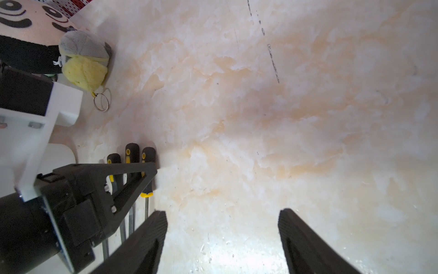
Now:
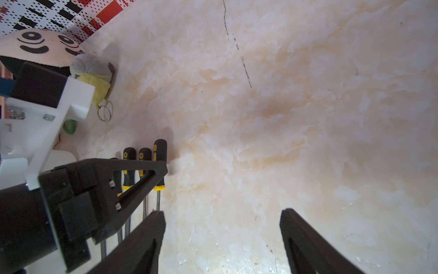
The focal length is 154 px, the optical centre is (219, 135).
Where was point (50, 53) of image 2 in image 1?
[34, 28]
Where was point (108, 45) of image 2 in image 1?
[103, 21]
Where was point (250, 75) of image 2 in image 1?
[278, 68]
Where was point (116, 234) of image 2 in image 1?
[118, 235]
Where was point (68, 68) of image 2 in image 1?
[56, 47]
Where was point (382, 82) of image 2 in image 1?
out of view
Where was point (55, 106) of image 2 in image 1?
moved
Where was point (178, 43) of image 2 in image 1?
[188, 23]
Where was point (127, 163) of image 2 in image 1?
moved
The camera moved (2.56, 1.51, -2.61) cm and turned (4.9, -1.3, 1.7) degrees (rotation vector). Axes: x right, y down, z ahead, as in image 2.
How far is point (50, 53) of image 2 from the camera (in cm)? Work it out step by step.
In image 1: (34, 28)
Lens distortion: small, but non-square pixels can throw off triangulation
Estimated depth ≈ 26.7 cm
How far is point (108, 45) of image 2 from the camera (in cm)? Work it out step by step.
In image 1: (103, 21)
Lens distortion: small, but non-square pixels can throw off triangulation
Estimated depth ≈ 32.6 cm
